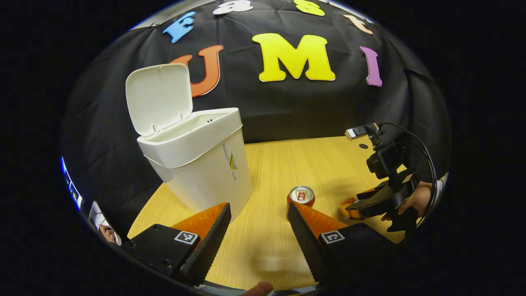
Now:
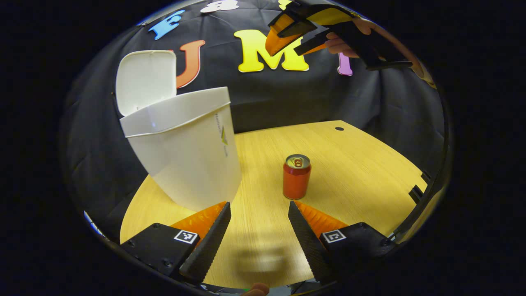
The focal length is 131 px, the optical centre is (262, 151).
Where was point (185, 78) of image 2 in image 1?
[206, 86]
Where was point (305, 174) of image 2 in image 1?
[305, 207]
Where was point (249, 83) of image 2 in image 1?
[270, 93]
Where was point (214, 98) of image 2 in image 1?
[221, 129]
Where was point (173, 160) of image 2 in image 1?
[183, 186]
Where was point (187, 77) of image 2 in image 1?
[207, 84]
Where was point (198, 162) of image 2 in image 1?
[205, 189]
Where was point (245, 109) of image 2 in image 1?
[266, 120]
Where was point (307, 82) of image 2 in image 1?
[333, 93]
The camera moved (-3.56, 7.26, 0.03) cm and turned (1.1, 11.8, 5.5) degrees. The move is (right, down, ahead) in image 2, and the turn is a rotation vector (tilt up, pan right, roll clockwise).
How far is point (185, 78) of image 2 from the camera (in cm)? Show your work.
Match in image 1: (206, 86)
Lens distortion: too large to triangulate
Estimated depth ~ 41.2 cm
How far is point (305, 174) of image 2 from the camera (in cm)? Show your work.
Match in image 1: (305, 207)
Lens distortion: too large to triangulate
Estimated depth ~ 24.4 cm
